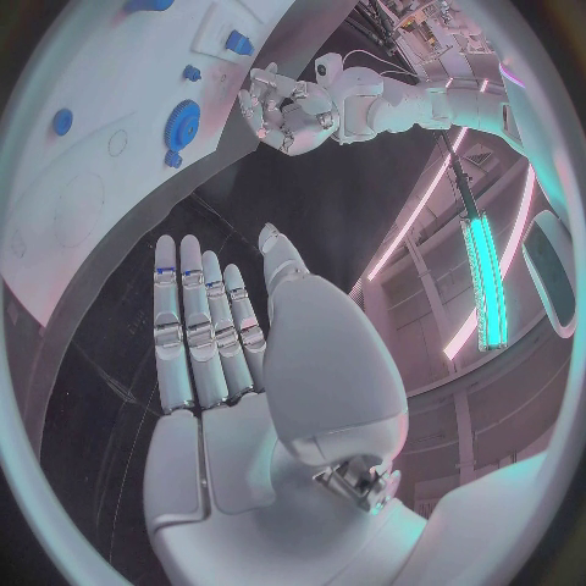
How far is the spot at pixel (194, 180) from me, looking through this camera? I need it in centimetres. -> Close to 30.9 centimetres.
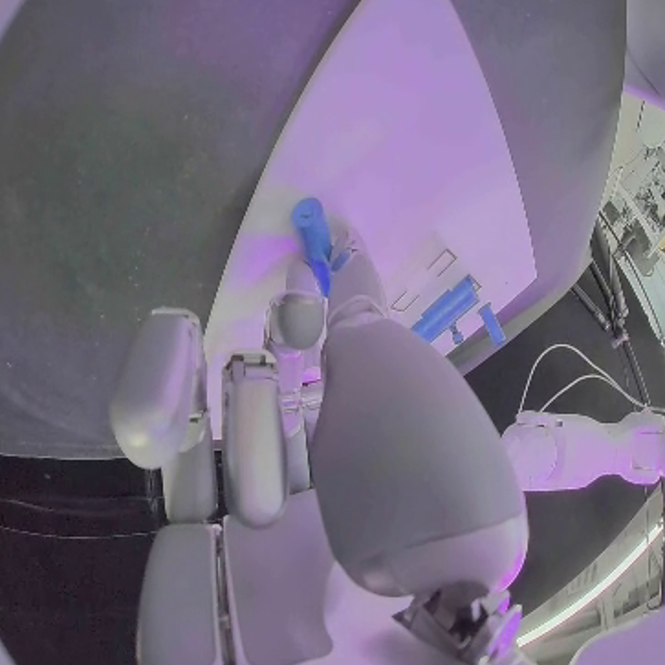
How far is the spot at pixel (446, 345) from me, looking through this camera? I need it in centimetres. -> Close to 33.5 centimetres.
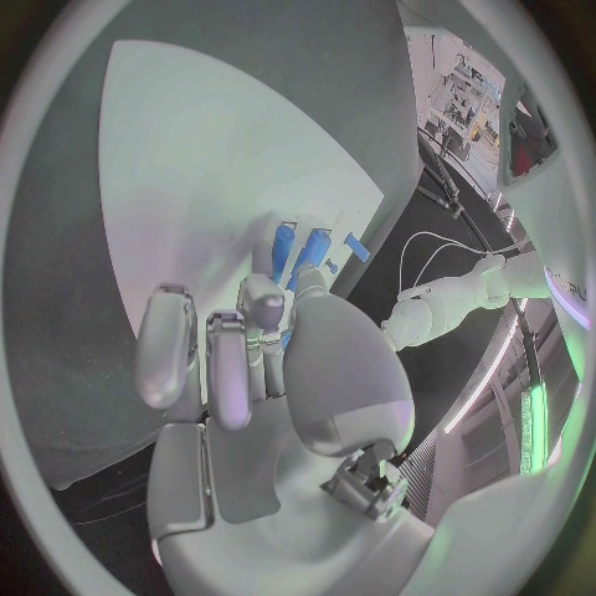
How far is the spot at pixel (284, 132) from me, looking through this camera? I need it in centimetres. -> Close to 9.0 centimetres.
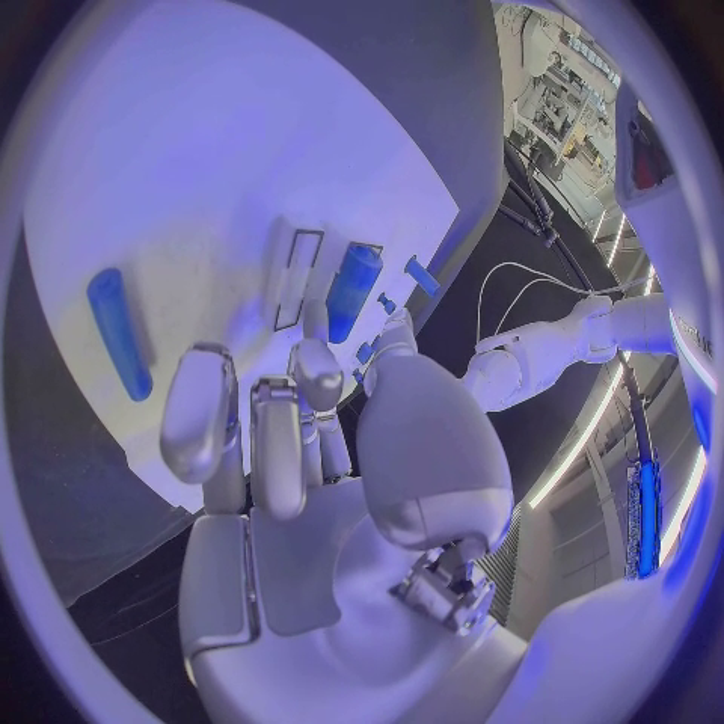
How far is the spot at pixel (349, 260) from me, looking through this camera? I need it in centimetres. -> Close to 11.9 centimetres.
